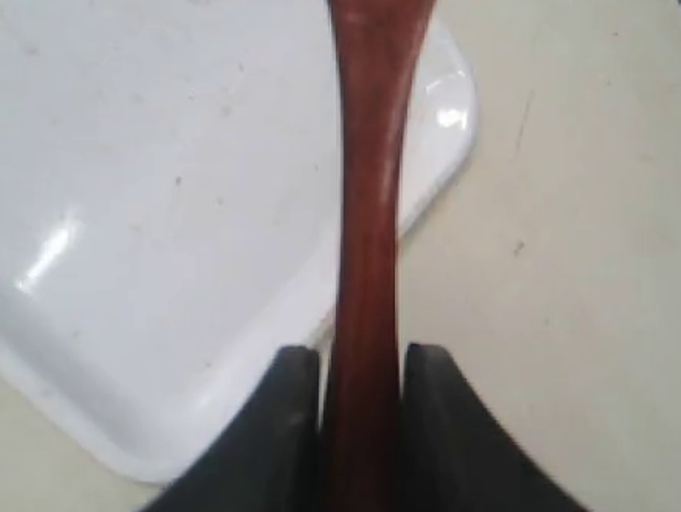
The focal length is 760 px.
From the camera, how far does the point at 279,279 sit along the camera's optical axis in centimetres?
26.6

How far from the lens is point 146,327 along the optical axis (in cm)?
24.1

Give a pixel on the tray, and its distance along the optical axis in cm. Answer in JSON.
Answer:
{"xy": [106, 136], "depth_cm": 22.8}

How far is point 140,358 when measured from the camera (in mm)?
240

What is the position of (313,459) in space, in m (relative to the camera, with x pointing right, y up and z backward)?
(-0.003, -0.026, -0.101)

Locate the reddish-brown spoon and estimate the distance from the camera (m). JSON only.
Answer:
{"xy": [367, 165], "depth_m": 0.098}

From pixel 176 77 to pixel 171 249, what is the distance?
5.4 cm

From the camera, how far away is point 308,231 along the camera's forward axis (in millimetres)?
271

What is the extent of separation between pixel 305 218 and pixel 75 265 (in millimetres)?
79

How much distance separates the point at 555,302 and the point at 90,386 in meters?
0.210

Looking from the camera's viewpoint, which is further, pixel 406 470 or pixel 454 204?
pixel 454 204

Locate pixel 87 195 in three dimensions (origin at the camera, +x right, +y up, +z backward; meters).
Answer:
(-0.074, 0.018, -0.227)

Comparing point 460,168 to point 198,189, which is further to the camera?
point 460,168

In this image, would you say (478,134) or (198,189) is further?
(478,134)

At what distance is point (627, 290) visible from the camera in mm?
382

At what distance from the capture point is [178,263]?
0.803 ft

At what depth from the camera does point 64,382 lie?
0.738 ft

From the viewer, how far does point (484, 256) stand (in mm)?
324

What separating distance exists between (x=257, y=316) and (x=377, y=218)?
168 mm
